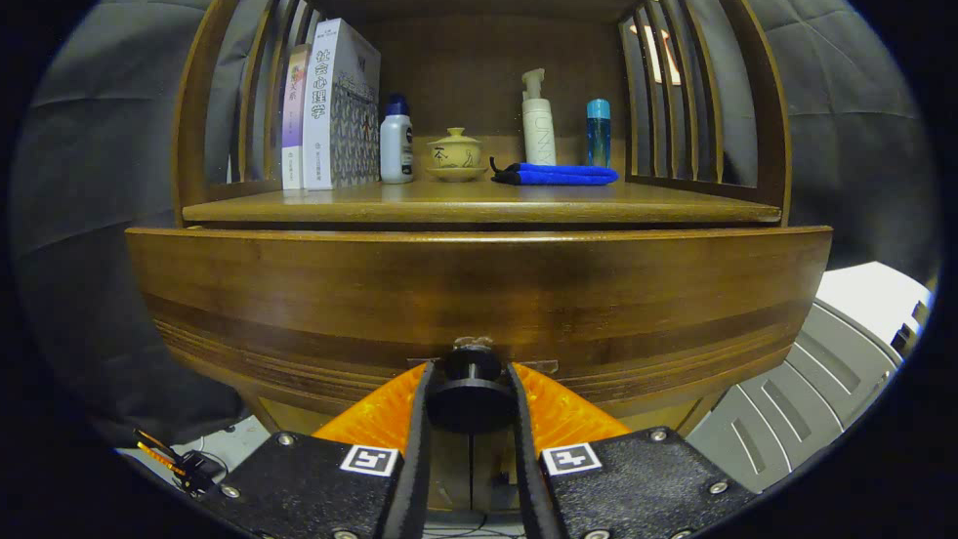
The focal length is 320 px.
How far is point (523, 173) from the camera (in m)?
0.346
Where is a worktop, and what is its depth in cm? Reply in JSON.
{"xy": [479, 205], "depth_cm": 18.6}
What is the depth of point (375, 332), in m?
0.145
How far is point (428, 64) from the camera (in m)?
0.481
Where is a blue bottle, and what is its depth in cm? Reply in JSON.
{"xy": [599, 130], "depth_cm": 40.6}
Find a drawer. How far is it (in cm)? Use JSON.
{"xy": [479, 299], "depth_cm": 13.8}
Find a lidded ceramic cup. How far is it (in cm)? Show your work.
Position in the image: (456, 153)
Endpoints: (430, 154), (480, 154)
Span in pixels = 480 - 430 = 50 px
True span ≈ 6.7 cm
Distance = focal length × true span / span in pixels = 320 × 6.7 / 50 = 42.9 cm
